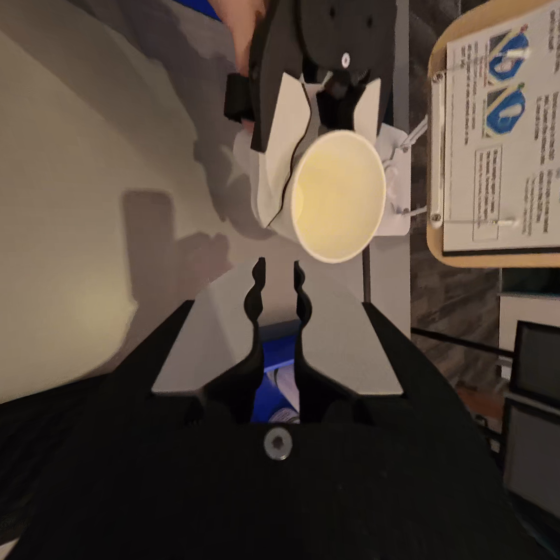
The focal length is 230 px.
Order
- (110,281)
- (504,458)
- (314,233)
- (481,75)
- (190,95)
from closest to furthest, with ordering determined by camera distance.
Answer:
(314,233)
(110,281)
(190,95)
(481,75)
(504,458)

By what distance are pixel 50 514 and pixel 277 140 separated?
168 millimetres

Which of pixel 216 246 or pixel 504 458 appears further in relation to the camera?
pixel 504 458

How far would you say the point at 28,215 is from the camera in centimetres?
22.0

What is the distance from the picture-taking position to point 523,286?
351.4cm

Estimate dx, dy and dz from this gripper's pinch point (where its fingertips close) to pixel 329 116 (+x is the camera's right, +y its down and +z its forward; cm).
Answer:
(4.1, -12.4, 4.9)

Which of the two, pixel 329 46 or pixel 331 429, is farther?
pixel 329 46

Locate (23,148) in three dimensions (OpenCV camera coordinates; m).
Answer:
(-0.235, -0.120, 0.215)

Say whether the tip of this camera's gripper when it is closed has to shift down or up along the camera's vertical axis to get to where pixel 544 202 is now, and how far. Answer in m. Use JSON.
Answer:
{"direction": "up", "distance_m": 0.088}

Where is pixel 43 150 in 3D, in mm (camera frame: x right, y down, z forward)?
(-224, -122, 222)

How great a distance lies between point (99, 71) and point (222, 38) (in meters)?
0.161

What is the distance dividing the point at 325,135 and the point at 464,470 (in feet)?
0.543

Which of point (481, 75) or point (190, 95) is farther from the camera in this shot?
point (481, 75)

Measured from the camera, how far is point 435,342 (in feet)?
7.261

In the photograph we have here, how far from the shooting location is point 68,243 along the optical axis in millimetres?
236

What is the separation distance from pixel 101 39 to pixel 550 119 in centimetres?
51.5

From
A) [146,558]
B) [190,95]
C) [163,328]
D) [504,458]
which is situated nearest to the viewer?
[146,558]

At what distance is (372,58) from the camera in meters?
0.147

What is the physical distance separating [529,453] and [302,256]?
0.763 m

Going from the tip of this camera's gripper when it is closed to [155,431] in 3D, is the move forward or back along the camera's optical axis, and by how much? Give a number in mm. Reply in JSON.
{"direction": "back", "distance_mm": 89}

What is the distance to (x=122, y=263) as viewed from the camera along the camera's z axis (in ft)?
0.860

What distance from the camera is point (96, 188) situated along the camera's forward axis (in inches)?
9.65

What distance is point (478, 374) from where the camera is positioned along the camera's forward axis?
2878 millimetres

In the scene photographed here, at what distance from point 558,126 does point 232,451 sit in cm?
47.2

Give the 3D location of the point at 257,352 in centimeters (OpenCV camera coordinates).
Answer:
(-0.7, 2.3, 7.3)

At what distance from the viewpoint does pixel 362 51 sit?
14.0cm

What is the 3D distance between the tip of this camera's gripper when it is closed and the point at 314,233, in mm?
87
